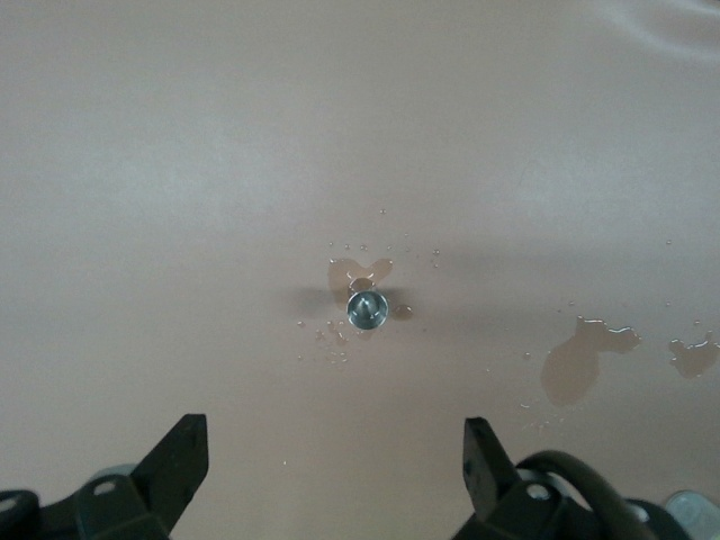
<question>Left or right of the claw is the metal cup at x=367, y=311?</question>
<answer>right</answer>
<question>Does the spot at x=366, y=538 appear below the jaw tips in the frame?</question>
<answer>yes</answer>
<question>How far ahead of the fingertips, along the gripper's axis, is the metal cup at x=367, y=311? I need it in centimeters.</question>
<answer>35.6</answer>
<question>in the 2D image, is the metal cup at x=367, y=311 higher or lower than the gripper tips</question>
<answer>higher</answer>
